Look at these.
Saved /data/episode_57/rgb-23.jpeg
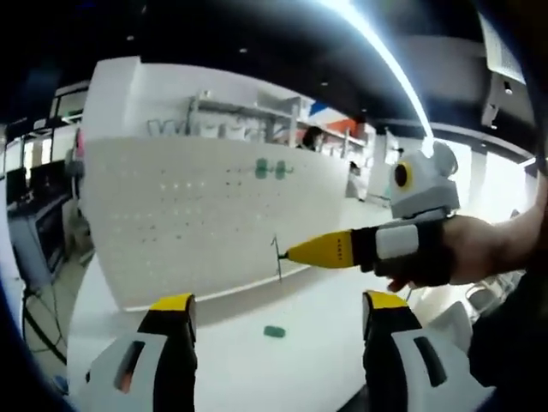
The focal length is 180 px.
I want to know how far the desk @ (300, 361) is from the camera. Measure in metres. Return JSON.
{"result_m": 0.257}
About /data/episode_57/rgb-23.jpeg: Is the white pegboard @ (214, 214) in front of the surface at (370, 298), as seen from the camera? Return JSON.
{"result": false}
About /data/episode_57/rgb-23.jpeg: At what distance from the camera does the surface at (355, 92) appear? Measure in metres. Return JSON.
{"result_m": 2.821}
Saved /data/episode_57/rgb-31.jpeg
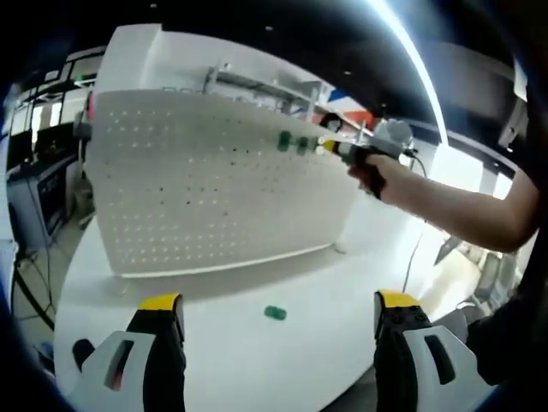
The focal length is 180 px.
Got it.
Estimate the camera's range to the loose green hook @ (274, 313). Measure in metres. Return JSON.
{"result_m": 0.326}
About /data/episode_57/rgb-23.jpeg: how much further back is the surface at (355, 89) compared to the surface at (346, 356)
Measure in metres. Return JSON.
{"result_m": 2.442}
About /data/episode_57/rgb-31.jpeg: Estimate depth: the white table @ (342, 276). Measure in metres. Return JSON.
{"result_m": 0.495}
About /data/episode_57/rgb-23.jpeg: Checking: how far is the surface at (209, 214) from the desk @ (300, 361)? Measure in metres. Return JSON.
{"result_m": 0.342}
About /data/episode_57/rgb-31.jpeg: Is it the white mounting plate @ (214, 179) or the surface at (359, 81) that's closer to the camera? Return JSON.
{"result": "white mounting plate @ (214, 179)"}
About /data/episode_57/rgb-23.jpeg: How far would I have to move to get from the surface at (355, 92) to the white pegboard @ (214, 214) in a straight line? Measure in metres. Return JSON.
{"result_m": 3.791}
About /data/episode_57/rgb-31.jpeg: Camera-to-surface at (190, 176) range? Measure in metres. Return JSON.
{"result_m": 0.291}
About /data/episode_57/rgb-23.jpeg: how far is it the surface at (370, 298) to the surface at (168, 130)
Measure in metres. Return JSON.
{"result_m": 2.823}
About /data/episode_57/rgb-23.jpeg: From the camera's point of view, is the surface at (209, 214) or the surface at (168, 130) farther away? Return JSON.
{"result": "surface at (168, 130)"}
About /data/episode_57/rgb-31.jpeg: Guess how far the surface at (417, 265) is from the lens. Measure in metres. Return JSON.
{"result_m": 0.614}
